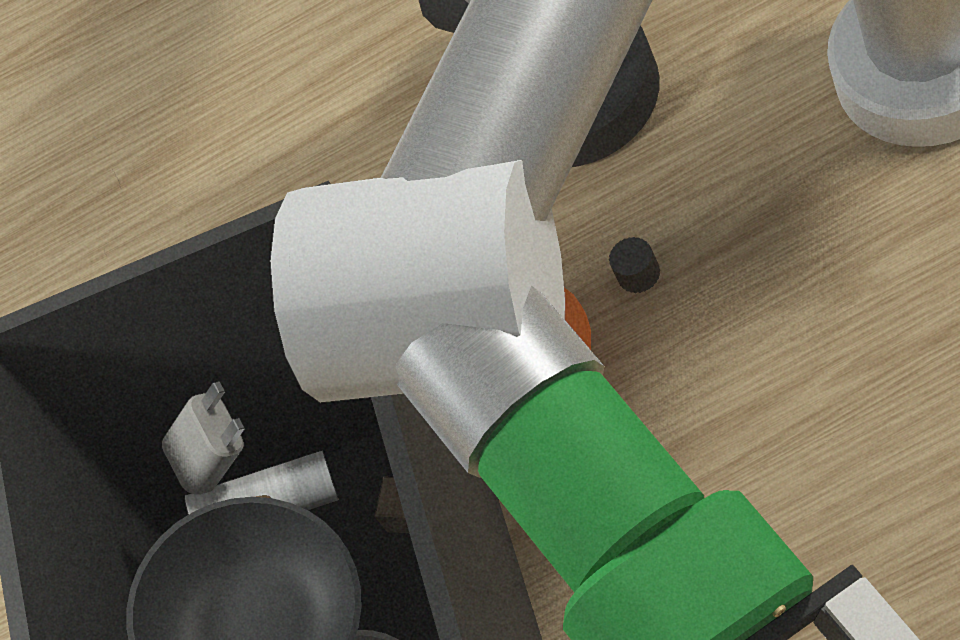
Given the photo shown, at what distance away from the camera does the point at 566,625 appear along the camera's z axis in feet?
2.54

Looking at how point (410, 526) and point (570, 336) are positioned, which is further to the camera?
point (410, 526)

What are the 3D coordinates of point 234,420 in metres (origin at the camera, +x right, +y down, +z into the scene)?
(-0.120, 0.049, 1.099)

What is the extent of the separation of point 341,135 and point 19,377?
0.33 m

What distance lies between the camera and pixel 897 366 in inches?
47.30

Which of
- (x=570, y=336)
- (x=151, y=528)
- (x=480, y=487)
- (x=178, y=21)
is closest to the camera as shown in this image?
(x=570, y=336)

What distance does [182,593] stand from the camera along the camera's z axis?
106.4cm

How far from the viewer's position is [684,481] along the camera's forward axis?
78.1 cm

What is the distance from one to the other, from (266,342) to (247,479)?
0.08 meters

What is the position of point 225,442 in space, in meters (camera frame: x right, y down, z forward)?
(-0.126, 0.060, 1.108)

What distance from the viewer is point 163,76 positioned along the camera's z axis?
1462mm

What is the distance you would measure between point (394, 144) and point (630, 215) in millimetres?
166

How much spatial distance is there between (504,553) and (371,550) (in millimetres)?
97

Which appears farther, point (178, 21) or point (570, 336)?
point (178, 21)

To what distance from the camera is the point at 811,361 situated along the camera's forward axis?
121.8 centimetres

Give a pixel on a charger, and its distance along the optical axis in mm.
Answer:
(203, 441), 1108 mm

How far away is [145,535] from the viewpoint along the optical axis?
1251 millimetres

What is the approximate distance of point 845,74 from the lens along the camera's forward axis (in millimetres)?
1261
